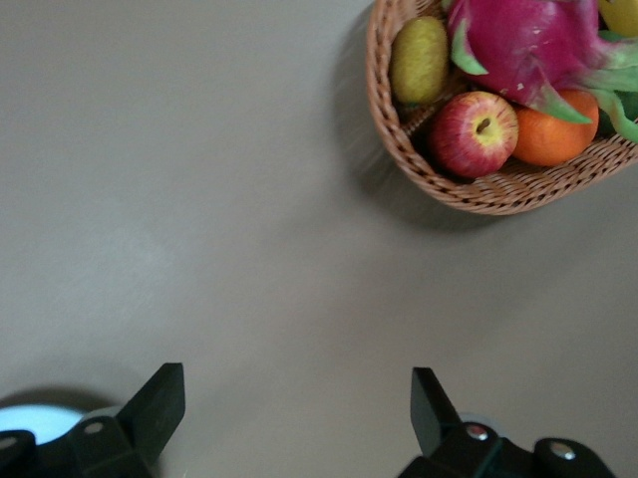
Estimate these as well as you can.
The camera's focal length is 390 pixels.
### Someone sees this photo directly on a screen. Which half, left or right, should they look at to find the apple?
right

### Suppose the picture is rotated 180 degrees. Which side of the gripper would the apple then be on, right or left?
left

